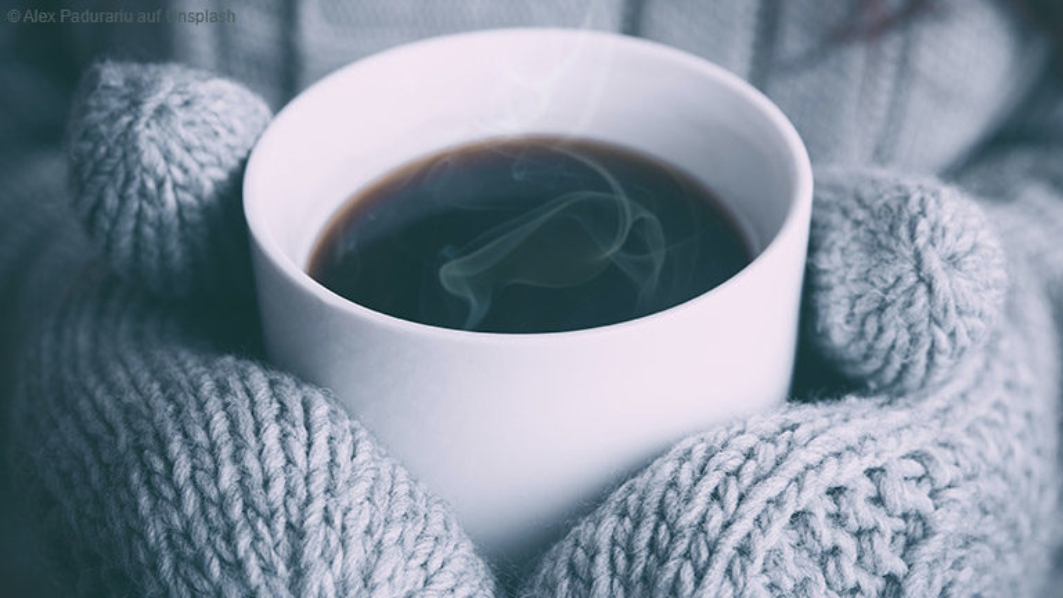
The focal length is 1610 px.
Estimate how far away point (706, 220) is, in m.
0.28
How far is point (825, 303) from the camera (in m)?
0.26
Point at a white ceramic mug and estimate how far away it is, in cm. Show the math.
Location: (551, 382)
Opposite edges: (252, 241), (796, 299)
Span in the image = sqrt((796 - 252)^2 + (299 - 241)^2) = 547 px
Actual span ≈ 8.2 cm
Distance = focal length * actual span / span in the image = 1610 * 8.2 / 547 = 24.1 cm
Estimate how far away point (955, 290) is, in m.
0.25
